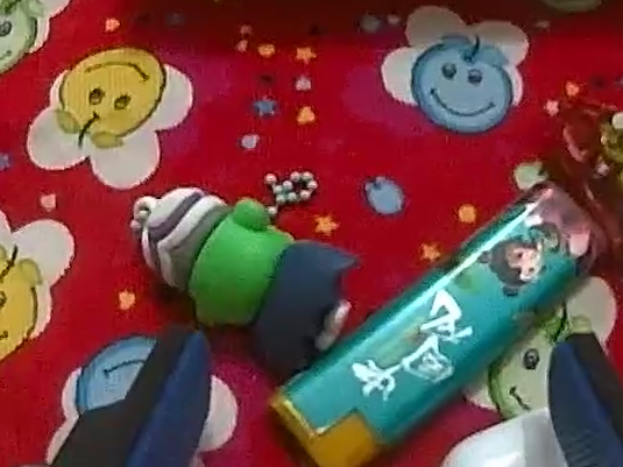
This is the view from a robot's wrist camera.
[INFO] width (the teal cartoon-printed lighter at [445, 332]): 2.4 centimetres
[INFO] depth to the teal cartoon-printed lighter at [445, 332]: 14.1 centimetres
